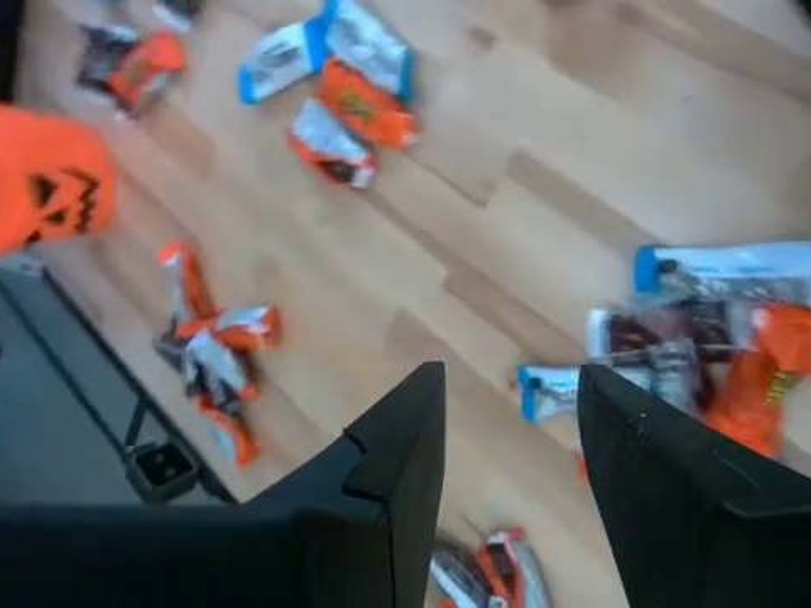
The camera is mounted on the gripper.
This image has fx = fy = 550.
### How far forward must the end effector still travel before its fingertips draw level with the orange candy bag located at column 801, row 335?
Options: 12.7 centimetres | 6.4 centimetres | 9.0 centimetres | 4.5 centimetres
12.7 centimetres

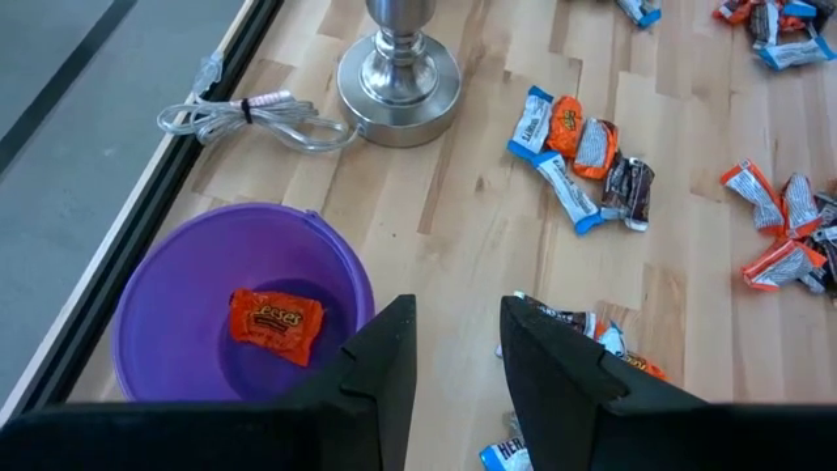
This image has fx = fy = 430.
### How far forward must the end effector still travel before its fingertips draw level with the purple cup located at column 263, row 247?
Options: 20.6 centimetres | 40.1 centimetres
20.6 centimetres

